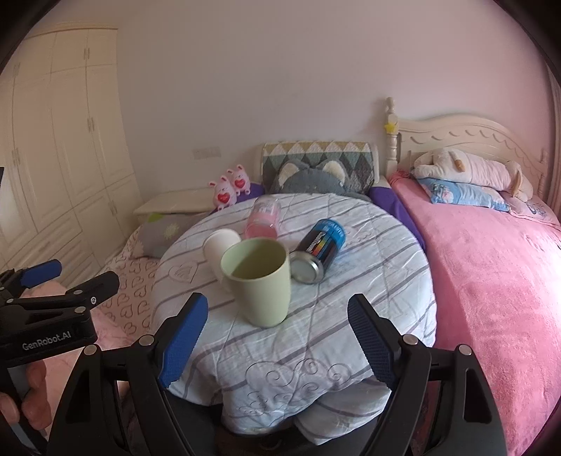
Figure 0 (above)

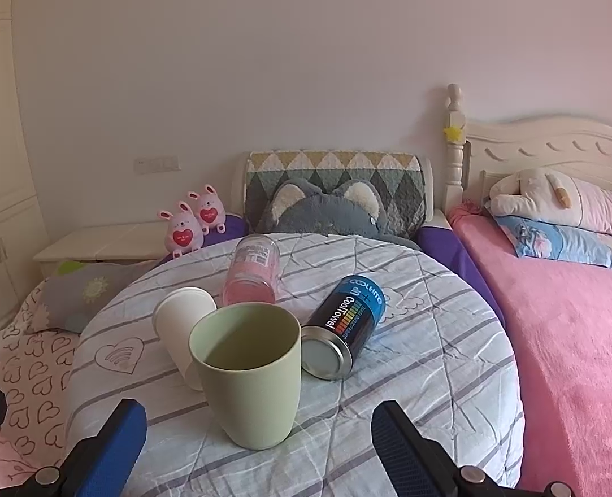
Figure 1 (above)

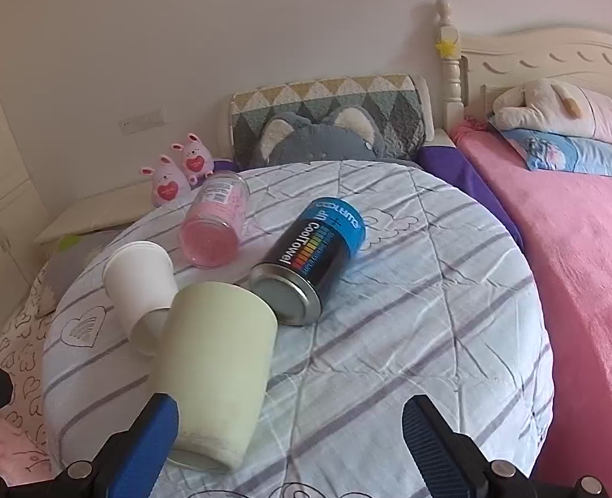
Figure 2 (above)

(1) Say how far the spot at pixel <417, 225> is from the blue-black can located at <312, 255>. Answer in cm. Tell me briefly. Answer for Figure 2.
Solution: It comes to 17.0 cm.
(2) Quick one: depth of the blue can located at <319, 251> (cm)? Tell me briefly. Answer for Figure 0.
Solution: Close to 31.8 cm.
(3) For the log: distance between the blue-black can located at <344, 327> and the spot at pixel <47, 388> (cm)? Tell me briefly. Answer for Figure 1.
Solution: Close to 103.1 cm.
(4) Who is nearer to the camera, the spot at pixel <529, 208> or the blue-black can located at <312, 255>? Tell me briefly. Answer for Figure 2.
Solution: Closer: the blue-black can located at <312, 255>
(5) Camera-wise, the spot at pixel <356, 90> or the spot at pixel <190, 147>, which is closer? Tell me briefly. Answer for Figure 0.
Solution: The spot at pixel <356, 90> is the nearer one.
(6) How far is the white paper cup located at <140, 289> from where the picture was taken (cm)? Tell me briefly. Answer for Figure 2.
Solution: It's 26.5 cm away.
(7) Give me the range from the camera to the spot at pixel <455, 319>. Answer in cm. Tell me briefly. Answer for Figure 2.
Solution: Roughly 25.2 cm.
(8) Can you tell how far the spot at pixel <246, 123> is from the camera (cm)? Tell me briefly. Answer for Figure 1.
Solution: The depth is 141.1 cm.
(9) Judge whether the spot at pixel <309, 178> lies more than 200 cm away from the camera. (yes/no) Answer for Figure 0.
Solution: no
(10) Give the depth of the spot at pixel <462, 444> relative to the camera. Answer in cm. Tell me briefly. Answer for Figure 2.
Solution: 7.6 cm or so.
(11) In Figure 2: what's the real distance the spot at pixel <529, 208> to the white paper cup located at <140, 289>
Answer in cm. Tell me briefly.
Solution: About 78.2 cm, straight-line.
